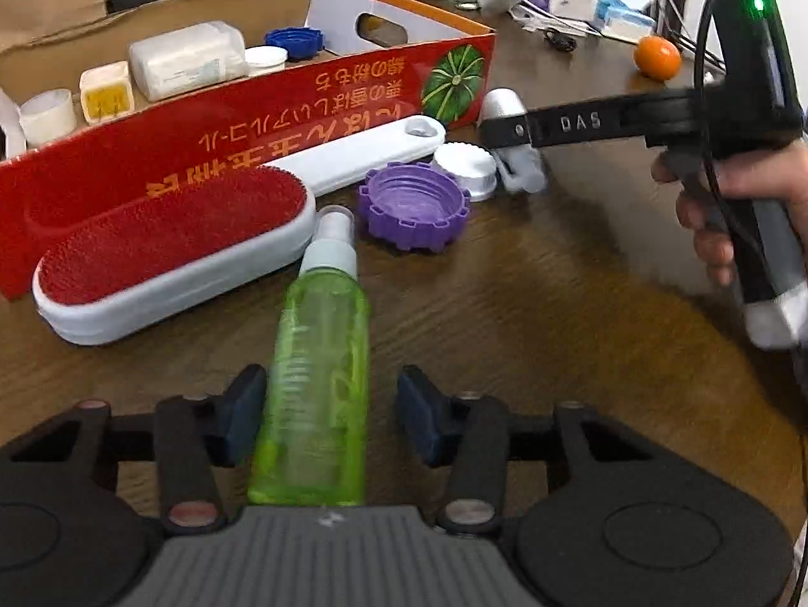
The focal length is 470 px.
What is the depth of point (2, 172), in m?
0.156
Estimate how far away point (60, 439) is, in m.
0.081
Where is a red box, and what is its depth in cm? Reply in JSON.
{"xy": [222, 141], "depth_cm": 21.5}
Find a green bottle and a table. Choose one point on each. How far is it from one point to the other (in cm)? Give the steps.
Green bottle: pixel (320, 369), depth ≈ 13.3 cm
Table: pixel (526, 293), depth ≈ 20.8 cm
Difference across the image ≈ 9.5 cm
Depth difference = 20.8 − 13.3 = 7.5 cm
Straight-line distance = √(difference across the image² + depth difference²) = √(9.5² + 7.5²) = 12.1 cm
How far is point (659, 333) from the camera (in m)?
0.190
